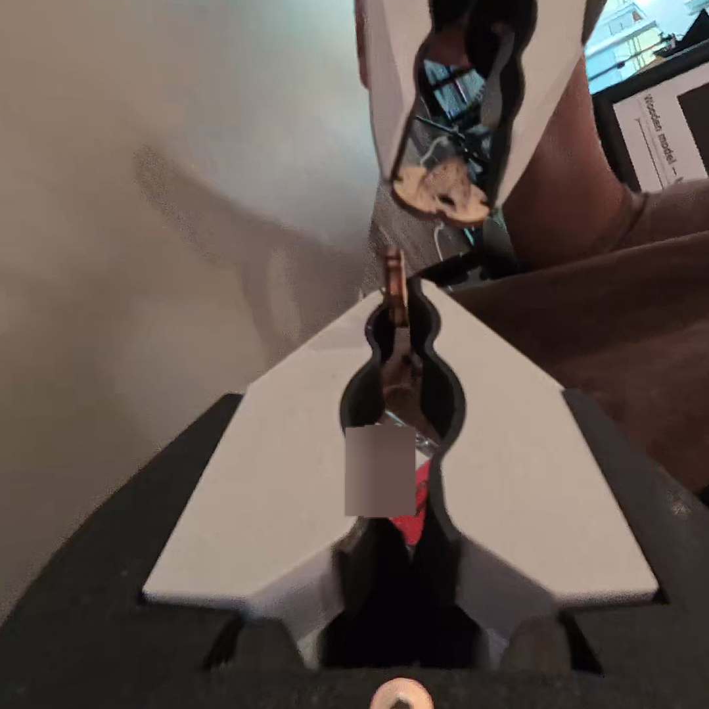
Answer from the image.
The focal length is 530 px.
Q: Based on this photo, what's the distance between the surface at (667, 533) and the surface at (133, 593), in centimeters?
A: Straight line: 6.9 centimeters.
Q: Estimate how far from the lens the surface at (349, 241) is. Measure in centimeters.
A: Depth: 32.5 centimeters.
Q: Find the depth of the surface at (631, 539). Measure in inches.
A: Roughly 2.6 inches from the viewpoint.
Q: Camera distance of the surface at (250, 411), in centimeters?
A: Looks like 9.5 centimeters.
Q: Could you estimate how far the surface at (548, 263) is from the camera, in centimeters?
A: Estimated at 39.3 centimeters.
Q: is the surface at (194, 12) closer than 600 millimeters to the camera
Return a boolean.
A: true
